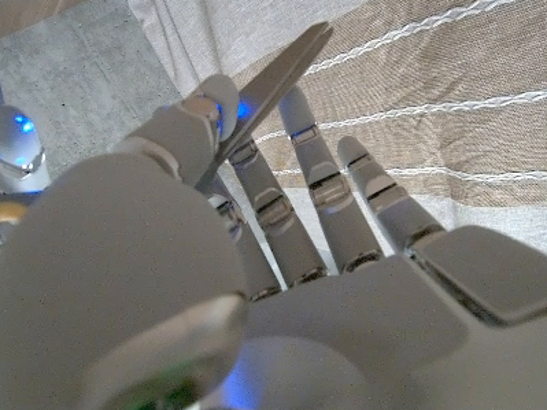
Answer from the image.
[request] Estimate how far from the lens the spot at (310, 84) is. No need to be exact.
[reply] I'd say 23 inches.
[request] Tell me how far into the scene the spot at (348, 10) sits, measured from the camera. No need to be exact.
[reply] That's 17 inches.
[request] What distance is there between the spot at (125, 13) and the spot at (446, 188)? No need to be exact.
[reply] Best guess: 33 inches.
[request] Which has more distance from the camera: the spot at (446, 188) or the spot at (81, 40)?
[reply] The spot at (81, 40).
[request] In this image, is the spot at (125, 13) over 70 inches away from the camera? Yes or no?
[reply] No.
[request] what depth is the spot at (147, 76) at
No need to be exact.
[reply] 33 inches, roughly.
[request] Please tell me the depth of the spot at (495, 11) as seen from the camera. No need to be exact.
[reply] Around 13 inches.
